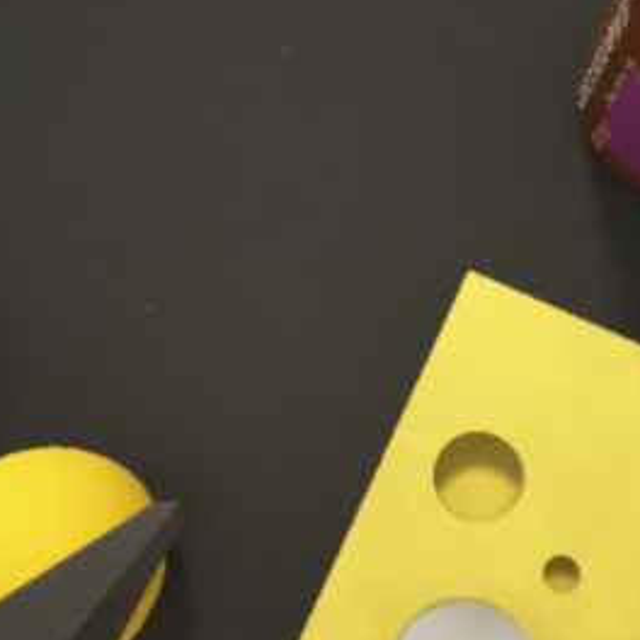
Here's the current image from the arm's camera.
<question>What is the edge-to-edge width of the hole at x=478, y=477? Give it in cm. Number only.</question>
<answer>3</answer>
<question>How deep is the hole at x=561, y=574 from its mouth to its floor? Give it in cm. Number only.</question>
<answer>1</answer>
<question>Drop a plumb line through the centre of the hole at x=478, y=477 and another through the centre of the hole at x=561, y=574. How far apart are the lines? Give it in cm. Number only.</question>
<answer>4</answer>
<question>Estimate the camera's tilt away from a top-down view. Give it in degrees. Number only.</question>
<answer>12</answer>
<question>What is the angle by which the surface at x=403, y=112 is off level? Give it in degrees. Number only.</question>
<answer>0</answer>
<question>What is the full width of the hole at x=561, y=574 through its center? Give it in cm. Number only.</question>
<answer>1</answer>
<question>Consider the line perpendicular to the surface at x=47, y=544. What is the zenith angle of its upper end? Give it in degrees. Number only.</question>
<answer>37</answer>
